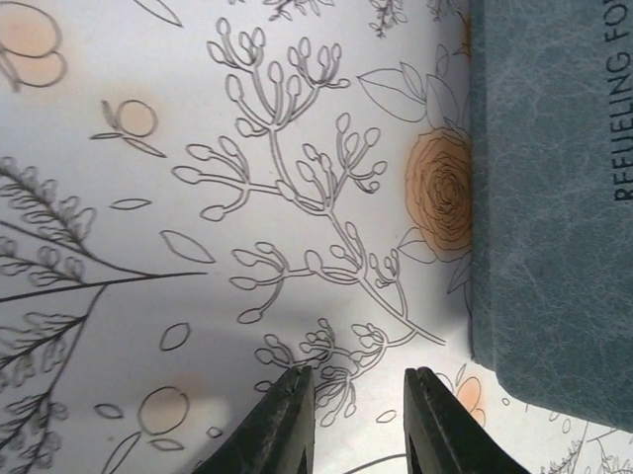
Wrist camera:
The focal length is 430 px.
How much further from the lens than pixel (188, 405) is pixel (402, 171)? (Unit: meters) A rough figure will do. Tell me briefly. Close to 0.03 m.
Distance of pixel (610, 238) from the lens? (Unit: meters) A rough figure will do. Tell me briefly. Somewhere near 0.08 m.
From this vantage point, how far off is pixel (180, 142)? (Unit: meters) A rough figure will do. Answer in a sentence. I'd estimate 0.09 m.
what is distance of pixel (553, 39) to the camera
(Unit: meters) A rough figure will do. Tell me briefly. Looks like 0.09 m.
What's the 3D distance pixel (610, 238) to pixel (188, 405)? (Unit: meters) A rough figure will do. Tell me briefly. Somewhere around 0.09 m.
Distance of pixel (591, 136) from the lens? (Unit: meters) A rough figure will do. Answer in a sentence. That's 0.09 m.
